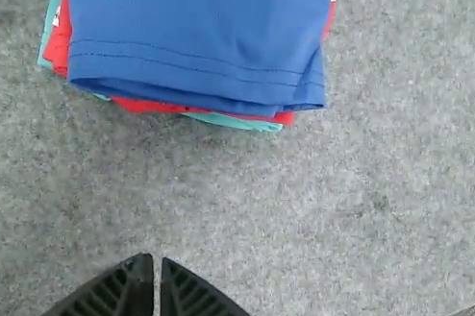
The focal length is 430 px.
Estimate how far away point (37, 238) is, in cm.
24.9
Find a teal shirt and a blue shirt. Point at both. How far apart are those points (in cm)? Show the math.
Teal shirt: pixel (237, 124), depth ≈ 27.2 cm
Blue shirt: pixel (193, 23), depth ≈ 21.0 cm
Offset across the image ≈ 4.8 cm
Depth offset = 27.2 - 21.0 = 6.2 cm
Total distance = sqrt(offset across the image^2 + depth offset^2) = sqrt(4.8^2 + 6.2^2) = 7.8 cm
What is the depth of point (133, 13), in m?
0.20
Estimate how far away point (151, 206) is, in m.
0.27
